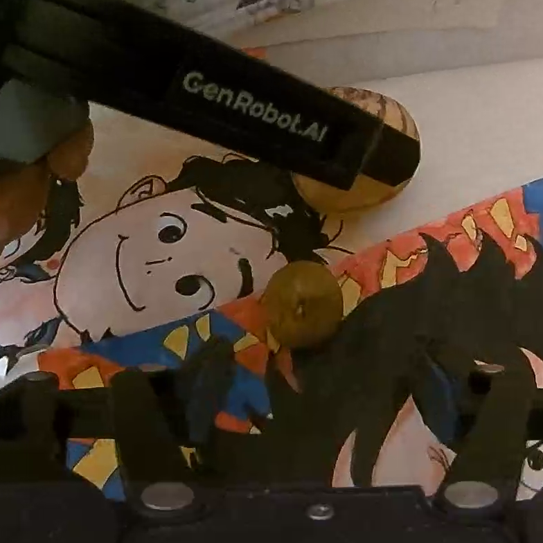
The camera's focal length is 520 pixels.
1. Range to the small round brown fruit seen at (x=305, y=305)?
Around 6.5 inches.
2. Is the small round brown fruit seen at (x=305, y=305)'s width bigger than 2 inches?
no
